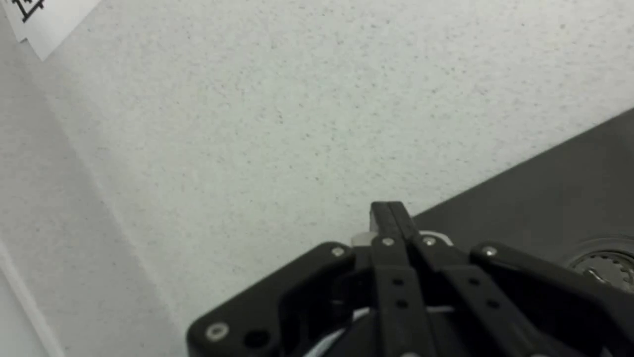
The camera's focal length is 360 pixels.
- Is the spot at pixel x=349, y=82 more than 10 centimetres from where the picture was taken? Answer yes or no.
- Yes
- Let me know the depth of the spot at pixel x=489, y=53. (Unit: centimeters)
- Along the camera's viewing axis, the spot at pixel x=489, y=53 is 24.7 centimetres out.
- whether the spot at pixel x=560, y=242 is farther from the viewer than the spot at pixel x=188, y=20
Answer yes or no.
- Yes
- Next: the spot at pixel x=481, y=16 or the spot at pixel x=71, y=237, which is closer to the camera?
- The nearer to the camera, of the spot at pixel x=481, y=16 and the spot at pixel x=71, y=237, is the spot at pixel x=481, y=16.
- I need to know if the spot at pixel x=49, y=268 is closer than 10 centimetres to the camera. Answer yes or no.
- No
